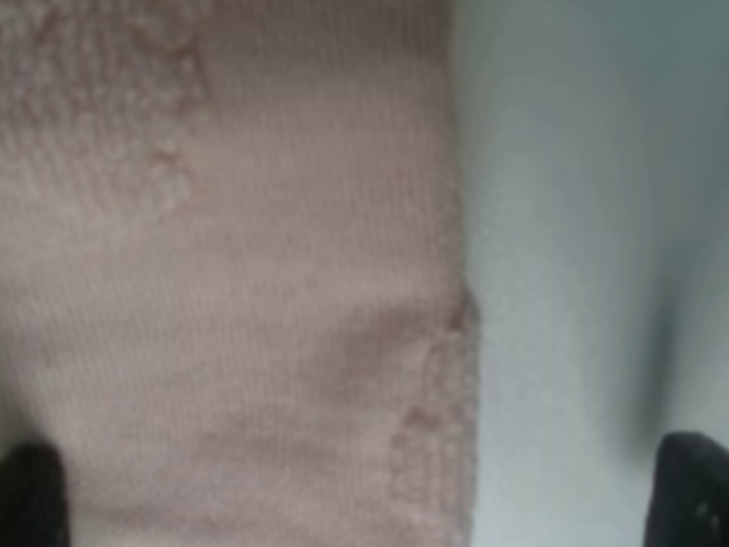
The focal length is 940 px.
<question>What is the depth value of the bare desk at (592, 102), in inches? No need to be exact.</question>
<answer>Around 4 inches.</answer>
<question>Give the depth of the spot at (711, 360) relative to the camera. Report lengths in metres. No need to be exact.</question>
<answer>Somewhere near 0.13 metres.</answer>
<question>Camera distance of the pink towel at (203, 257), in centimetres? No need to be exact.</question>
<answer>11 centimetres.</answer>
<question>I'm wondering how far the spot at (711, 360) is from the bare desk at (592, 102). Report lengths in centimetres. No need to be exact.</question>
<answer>Somewhere around 4 centimetres.</answer>
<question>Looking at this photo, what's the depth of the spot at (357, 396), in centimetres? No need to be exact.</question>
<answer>It's about 12 centimetres away.</answer>
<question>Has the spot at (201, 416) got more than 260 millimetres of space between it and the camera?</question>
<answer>no</answer>
